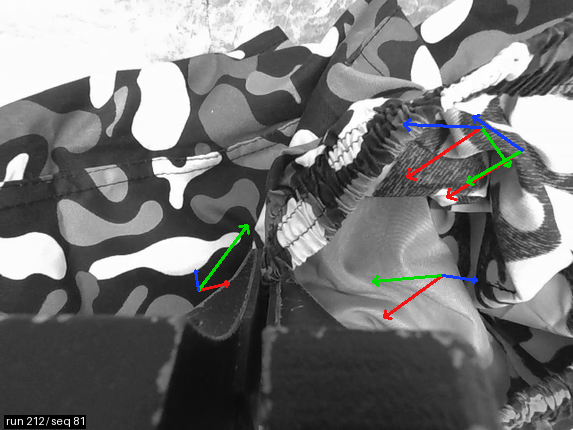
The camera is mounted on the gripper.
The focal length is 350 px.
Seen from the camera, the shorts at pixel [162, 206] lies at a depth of 16.0 centimeters.
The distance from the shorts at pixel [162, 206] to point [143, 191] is 1.1 centimeters.
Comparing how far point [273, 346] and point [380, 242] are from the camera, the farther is point [380, 242].
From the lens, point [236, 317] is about 7.9 centimeters away.
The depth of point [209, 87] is 16.0 centimeters.
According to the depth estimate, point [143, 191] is 15.7 centimeters from the camera.
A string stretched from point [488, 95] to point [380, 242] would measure 6.9 centimeters.
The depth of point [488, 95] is 10.1 centimeters.
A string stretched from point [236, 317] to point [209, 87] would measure 11.8 centimeters.
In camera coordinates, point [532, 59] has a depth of 9.8 centimeters.
